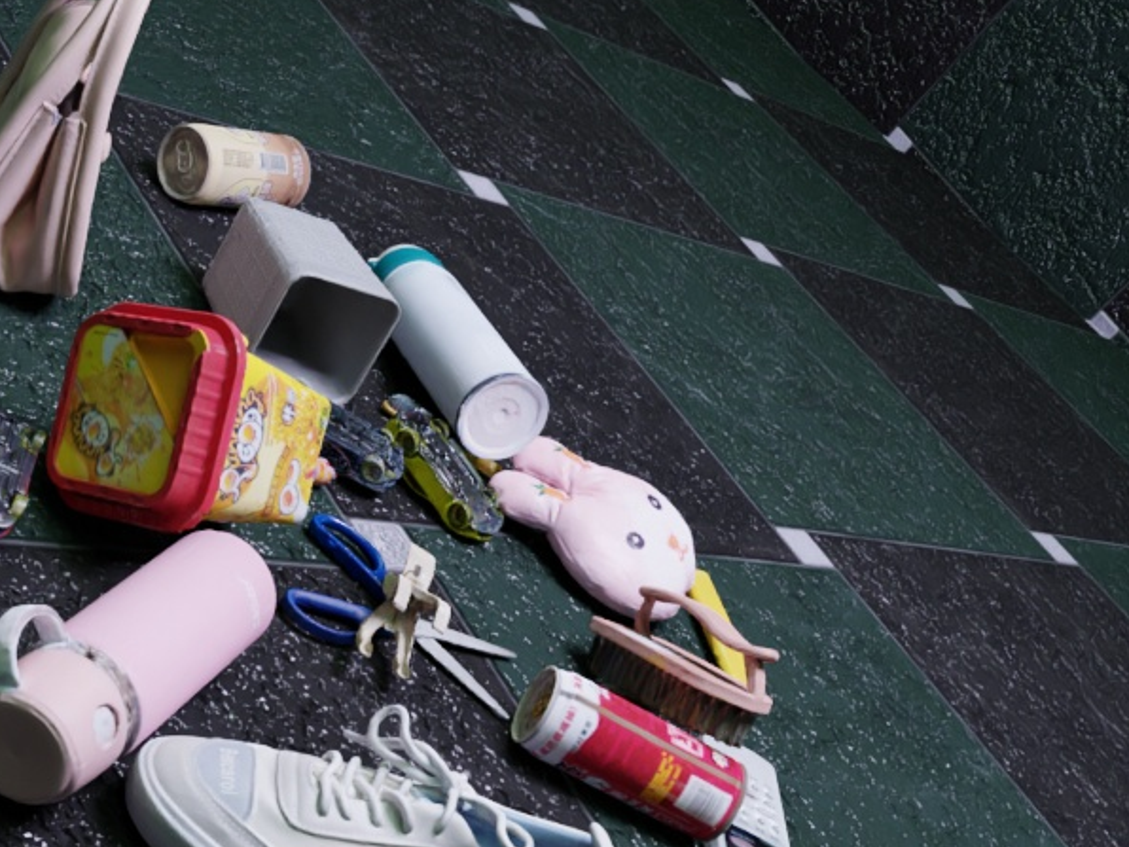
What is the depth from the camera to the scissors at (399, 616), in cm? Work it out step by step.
Opposite edges: (283, 609), (508, 713)
Actual size across the line of sight ≈ 14.7 cm
Apparent size = √((508 − 283)² + (713 − 609)²) = 248 px
Focal length ≈ 1740 px
Depth = focal length × actual size ÷ apparent size = 1740 × 14.7 ÷ 248 = 103.1 cm
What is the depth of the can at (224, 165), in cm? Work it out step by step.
Opposite edges: (156, 164), (310, 164)
Actual size across the line of sight ≈ 11.8 cm
Apparent size = 310 − 156 = 154 px
Depth = focal length × actual size ÷ apparent size = 1740 × 11.8 ÷ 154 = 133.3 cm
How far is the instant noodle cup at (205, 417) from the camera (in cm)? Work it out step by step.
Opposite edges: (53, 417), (329, 417)
Actual size across the line of sight ≈ 15.0 cm
Apparent size = 329 − 53 = 276 px
Depth = focal length × actual size ÷ apparent size = 1740 × 15.0 ÷ 276 = 94.6 cm
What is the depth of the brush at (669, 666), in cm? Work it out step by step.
Opposite edges: (594, 616), (768, 714)
Actual size across the line of sight ≈ 12.1 cm
Apparent size = √((768 − 594)² + (714 − 616)²) = 200 px
Depth = focal length × actual size ÷ apparent size = 1740 × 12.1 ÷ 200 = 105.3 cm
